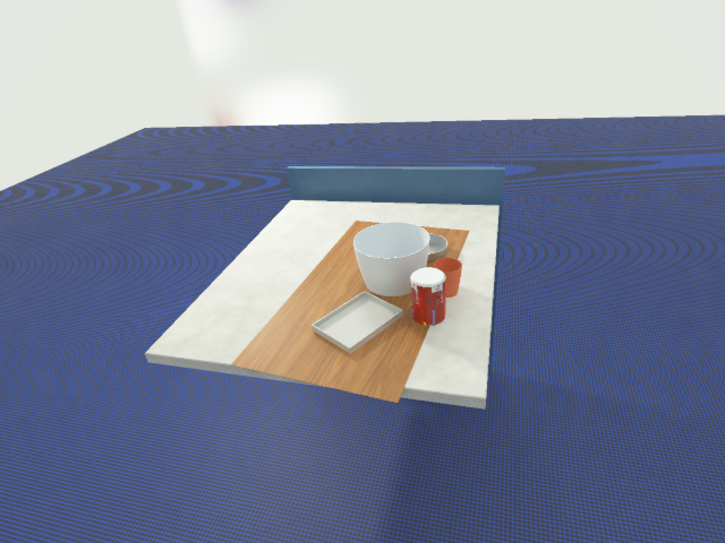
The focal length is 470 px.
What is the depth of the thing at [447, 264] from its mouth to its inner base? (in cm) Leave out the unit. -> 7.5
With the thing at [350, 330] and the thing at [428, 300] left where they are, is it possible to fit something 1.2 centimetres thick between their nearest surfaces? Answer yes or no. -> yes
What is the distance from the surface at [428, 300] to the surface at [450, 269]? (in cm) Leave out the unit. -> 17.3
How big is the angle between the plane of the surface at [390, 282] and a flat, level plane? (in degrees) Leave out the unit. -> 79
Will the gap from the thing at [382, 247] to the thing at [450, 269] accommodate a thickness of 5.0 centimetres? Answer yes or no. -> no
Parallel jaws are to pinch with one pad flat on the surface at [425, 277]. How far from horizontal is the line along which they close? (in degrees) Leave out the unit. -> 89
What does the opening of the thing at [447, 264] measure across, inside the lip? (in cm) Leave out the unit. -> 6.3
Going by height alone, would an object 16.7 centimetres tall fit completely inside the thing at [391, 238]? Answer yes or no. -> no
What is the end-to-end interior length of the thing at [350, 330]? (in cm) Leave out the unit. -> 16.2
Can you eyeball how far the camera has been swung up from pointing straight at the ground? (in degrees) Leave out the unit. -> 59
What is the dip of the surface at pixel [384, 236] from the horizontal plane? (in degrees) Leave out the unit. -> 82
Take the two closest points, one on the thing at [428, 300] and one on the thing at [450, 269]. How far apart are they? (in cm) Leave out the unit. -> 3.8
